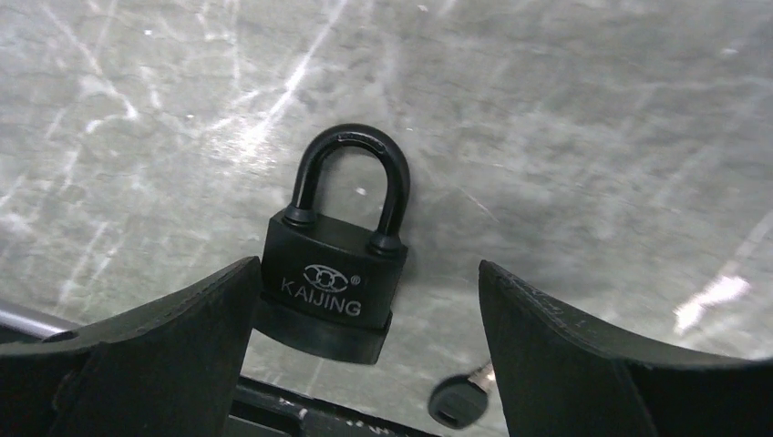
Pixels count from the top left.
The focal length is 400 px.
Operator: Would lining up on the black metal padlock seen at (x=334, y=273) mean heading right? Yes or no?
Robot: No.
